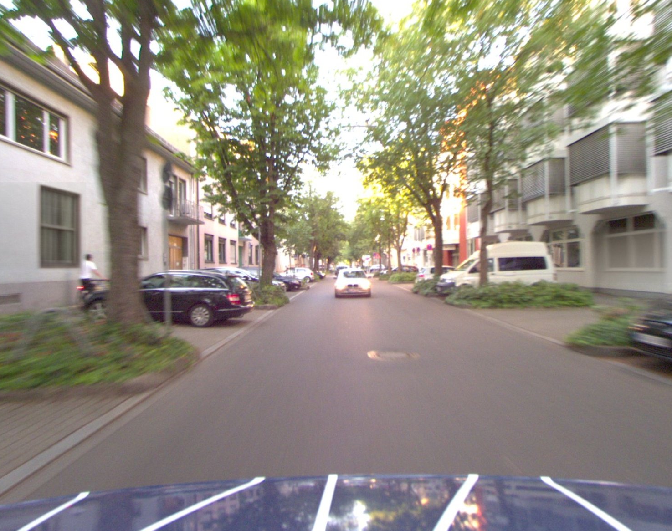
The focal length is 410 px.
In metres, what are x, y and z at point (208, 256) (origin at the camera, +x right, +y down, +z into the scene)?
(-8.76, -0.64, 28.44)

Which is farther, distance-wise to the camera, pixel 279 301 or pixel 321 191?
pixel 321 191

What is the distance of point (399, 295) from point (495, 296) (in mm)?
7974

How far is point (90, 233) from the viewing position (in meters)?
15.1

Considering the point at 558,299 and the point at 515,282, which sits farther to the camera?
the point at 515,282

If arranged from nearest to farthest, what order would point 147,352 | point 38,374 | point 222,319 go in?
point 38,374
point 147,352
point 222,319

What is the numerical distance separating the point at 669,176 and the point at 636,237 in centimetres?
274

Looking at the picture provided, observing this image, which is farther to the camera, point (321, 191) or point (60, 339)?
point (321, 191)

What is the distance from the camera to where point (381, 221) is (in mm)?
41993

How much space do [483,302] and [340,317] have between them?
5.05 meters

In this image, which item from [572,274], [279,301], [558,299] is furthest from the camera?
[572,274]

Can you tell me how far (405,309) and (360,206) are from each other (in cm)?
3296

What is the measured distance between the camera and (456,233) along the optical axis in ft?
128

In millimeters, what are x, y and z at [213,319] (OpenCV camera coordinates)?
(-3130, 1394, 10581)

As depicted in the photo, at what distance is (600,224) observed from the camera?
57.6 feet

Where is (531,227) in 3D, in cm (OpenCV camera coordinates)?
(1117, -213, 2370)

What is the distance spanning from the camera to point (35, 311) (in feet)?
40.1

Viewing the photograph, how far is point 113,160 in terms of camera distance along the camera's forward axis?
643 centimetres

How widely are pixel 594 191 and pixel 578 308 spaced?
5442mm

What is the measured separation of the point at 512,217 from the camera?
24.2m

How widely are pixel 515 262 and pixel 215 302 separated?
12551 mm

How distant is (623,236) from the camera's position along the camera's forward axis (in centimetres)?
1644

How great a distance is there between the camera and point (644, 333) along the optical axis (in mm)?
5891
